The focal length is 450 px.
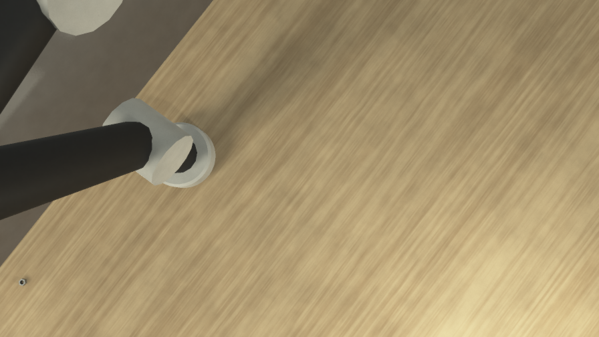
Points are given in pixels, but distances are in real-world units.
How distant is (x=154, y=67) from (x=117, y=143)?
0.728 meters

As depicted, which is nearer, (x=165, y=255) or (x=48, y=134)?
(x=165, y=255)

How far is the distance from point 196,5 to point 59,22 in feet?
2.818

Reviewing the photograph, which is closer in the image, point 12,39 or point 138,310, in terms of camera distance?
point 12,39

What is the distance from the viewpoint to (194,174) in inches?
26.53

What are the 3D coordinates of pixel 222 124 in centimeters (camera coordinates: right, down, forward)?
(-12.2, -6.9, 71.5)

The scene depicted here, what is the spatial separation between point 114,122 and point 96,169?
0.108m

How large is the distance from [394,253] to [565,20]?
450 mm

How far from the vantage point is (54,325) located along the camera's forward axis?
698mm

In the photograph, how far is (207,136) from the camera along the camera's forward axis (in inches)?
27.33

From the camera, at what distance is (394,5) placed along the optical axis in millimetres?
719

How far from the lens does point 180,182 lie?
2.211ft

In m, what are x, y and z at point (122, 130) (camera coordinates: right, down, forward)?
(-0.191, -0.041, 0.488)

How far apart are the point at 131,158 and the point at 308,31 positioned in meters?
0.370

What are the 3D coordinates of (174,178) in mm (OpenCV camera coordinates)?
(-187, 15, 675)

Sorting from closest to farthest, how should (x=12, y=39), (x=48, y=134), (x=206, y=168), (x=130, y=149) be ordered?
(x=12, y=39) → (x=130, y=149) → (x=206, y=168) → (x=48, y=134)

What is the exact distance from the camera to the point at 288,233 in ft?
2.274

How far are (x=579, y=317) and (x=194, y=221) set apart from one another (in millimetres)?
589

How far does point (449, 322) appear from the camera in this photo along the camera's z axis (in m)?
0.668

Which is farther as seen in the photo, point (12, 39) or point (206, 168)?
point (206, 168)

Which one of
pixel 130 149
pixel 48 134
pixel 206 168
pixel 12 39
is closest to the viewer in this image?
pixel 12 39

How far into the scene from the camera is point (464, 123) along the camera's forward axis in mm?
695

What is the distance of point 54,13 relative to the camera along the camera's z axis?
1.008 ft
